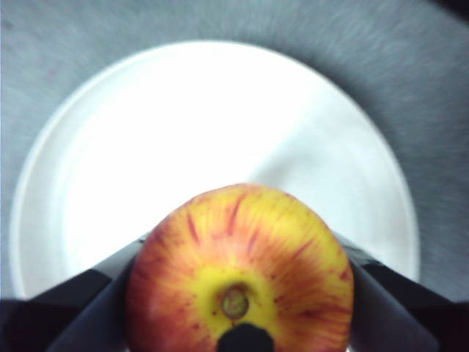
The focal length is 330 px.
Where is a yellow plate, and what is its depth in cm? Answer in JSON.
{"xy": [147, 147], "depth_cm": 18.9}
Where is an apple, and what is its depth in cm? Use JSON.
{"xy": [239, 268], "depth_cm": 8.2}
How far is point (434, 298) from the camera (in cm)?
8.3
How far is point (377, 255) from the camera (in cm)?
15.8
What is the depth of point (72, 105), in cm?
17.4
